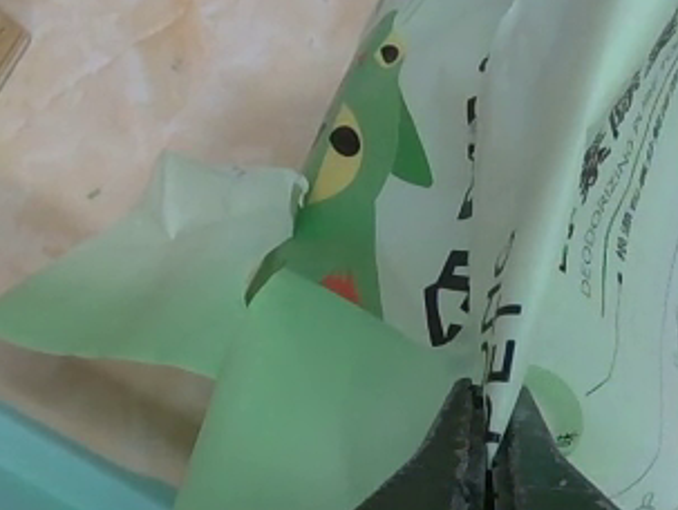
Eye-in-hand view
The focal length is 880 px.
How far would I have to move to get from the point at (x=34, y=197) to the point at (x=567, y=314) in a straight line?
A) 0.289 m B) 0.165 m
A
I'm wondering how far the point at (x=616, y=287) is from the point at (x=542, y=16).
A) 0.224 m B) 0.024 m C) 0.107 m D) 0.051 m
D
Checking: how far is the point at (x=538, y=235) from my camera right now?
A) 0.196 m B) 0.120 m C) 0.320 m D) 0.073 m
B
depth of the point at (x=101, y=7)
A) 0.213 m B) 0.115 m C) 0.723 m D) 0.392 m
D
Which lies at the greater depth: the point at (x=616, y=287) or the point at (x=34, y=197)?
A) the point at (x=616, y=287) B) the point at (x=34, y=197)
B
